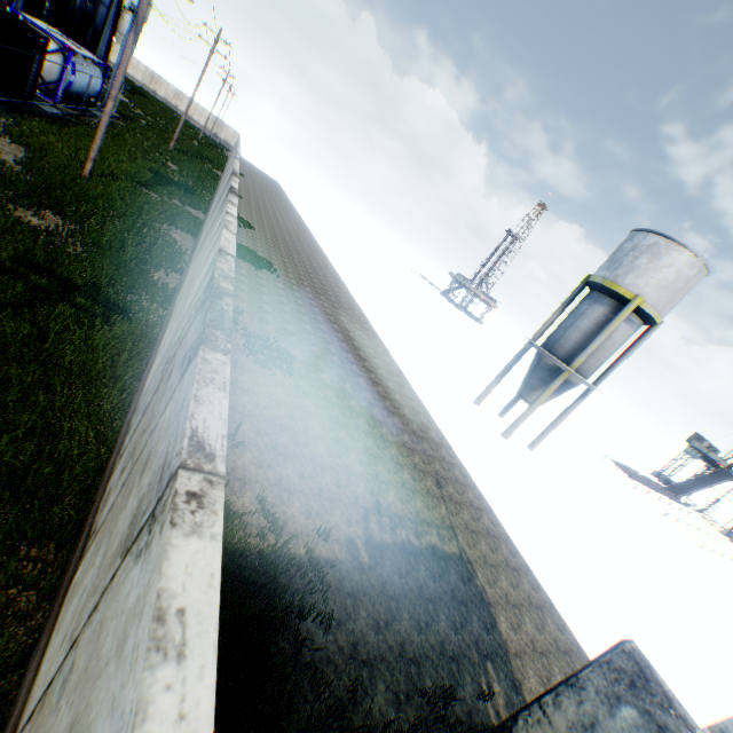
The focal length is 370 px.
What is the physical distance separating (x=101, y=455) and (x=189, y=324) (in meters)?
3.11

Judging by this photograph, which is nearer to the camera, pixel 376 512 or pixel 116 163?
pixel 376 512

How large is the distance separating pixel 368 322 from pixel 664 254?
15770mm

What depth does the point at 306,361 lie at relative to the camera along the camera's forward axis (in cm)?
1315

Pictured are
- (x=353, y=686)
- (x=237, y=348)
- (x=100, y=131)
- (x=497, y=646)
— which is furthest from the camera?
(x=100, y=131)

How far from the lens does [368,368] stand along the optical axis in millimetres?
16578

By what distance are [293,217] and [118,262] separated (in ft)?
131

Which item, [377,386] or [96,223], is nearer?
[96,223]

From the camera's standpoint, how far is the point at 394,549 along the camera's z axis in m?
7.95

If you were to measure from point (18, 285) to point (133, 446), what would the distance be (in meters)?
5.97

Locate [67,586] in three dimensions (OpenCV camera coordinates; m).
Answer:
(-2.87, 2.11, 3.51)

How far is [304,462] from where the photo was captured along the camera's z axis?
8500mm

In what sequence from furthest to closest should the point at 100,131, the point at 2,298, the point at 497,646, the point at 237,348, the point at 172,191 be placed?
1. the point at 172,191
2. the point at 100,131
3. the point at 237,348
4. the point at 497,646
5. the point at 2,298

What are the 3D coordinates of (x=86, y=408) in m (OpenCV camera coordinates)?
(-4.40, 0.66, 5.75)

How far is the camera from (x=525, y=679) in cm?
716

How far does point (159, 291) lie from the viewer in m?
10.4

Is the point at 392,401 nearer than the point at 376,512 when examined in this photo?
No

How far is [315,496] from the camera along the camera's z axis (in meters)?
7.81

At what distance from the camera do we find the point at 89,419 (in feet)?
19.0

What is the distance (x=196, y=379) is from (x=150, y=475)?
63 centimetres

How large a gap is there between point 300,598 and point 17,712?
3.18m

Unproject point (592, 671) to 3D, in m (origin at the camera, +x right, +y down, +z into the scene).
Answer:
(1.74, 2.34, 2.81)

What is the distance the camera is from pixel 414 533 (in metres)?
8.81
